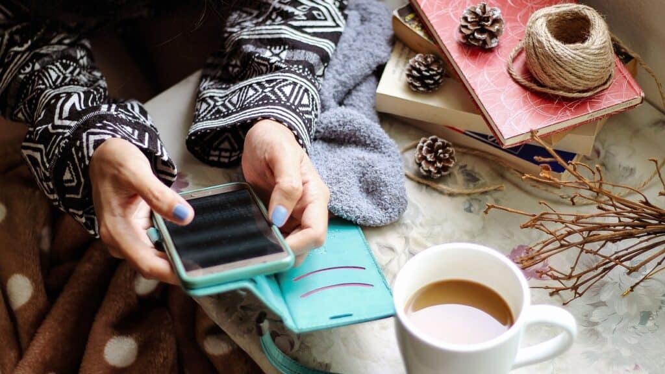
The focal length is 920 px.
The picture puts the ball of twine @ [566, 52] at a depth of 726 millimetres.
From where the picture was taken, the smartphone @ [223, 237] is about 660 millimetres away.
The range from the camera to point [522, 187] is 789 millimetres.
